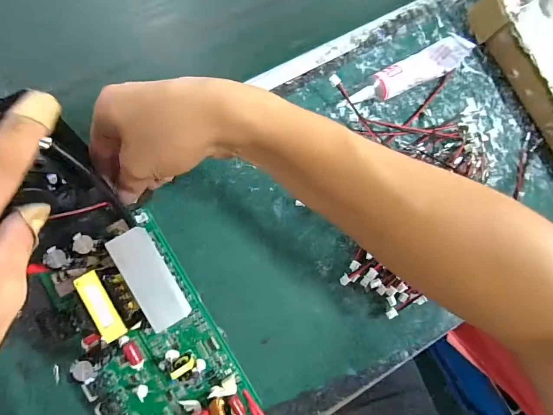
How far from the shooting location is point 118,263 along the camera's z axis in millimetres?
224

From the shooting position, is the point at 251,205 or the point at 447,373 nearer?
the point at 251,205

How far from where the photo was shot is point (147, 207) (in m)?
0.28

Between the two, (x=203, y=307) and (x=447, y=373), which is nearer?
(x=203, y=307)

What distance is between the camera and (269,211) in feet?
0.97

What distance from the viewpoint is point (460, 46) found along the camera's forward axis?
0.30 meters

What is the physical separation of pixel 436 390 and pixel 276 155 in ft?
1.63

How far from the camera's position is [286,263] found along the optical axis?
293 millimetres

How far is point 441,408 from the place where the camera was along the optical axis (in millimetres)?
490

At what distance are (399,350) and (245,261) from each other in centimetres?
15.7

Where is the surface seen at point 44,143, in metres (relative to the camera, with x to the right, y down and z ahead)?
(-0.144, -0.039, 0.207)

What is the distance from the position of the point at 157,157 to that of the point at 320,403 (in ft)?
0.79

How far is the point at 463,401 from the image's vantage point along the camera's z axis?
0.47 metres

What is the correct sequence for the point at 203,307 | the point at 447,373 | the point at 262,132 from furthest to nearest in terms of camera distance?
the point at 447,373 → the point at 203,307 → the point at 262,132

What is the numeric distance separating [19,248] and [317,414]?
9.98 inches

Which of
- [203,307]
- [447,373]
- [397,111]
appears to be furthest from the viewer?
[447,373]

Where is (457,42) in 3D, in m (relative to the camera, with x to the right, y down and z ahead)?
(0.168, -0.153, 0.310)

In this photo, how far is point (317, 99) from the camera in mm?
310

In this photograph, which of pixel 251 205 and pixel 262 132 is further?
pixel 251 205

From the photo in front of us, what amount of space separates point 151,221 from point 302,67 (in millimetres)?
195

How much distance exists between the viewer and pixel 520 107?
341 mm

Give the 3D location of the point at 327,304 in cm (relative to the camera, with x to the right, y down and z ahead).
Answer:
(4.5, 8.4, 29.2)

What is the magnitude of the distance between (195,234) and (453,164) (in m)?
0.24
